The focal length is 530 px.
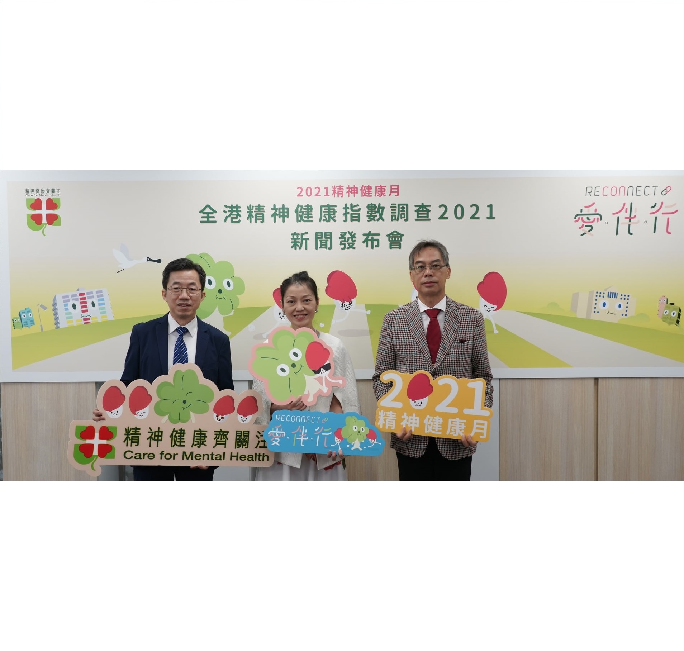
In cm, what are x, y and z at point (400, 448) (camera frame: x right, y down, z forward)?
(36, 77, 329)

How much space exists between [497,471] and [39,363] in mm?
3151

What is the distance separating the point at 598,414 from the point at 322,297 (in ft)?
6.65

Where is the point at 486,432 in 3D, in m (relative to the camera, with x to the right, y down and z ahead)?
(0.85, 0.63, 3.11)

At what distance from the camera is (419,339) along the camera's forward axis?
3.23m

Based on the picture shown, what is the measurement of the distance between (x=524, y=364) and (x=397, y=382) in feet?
3.17

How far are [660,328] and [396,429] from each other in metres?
1.93

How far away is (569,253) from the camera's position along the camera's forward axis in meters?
3.51

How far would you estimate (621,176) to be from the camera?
348 cm

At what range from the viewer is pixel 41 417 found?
353cm

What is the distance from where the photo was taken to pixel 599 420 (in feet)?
11.7

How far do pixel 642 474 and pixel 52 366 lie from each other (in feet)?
13.2

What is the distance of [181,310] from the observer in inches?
131

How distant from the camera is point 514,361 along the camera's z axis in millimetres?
3537

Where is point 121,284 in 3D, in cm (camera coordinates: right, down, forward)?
(-145, -27, 349)

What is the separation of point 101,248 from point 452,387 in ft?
7.99

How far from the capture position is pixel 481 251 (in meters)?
3.50

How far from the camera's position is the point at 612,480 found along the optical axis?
11.8 feet
